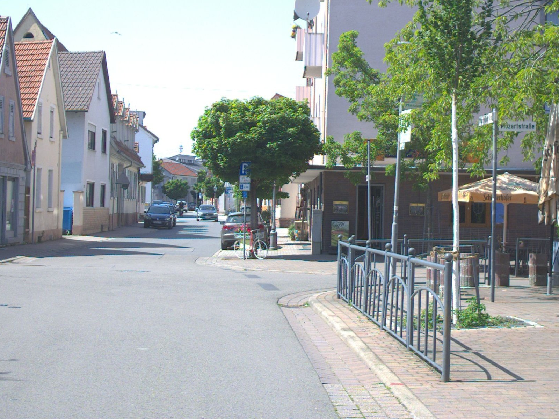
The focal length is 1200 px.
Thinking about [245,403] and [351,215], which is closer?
[245,403]

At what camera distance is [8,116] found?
38.6 metres

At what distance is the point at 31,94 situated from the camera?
136ft

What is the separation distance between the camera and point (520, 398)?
901 cm

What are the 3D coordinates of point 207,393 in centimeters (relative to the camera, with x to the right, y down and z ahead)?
(-57, 144, 946)

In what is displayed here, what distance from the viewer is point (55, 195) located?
46620 millimetres

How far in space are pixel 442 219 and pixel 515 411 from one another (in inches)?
1032

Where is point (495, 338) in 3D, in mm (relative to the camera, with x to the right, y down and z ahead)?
(2346, 1396, 13067)

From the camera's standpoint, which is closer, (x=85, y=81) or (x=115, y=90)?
(x=85, y=81)

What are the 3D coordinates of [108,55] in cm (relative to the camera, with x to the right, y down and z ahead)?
(-863, -770, 6008)

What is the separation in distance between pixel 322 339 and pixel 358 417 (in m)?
5.76

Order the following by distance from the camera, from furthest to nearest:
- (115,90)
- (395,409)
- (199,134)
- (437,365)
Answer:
(115,90), (199,134), (437,365), (395,409)

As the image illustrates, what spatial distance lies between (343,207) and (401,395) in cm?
3018

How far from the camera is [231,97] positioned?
3788 cm

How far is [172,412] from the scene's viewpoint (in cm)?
851

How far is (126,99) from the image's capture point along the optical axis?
67.7m

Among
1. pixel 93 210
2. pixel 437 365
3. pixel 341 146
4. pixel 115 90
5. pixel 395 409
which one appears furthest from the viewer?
pixel 115 90

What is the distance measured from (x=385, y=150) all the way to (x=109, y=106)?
3000cm

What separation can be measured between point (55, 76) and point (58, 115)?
7.82ft

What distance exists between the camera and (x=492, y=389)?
9.43 m

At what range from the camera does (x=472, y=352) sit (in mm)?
11861

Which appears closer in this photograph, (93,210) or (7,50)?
(7,50)

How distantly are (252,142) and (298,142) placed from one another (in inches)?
54.3
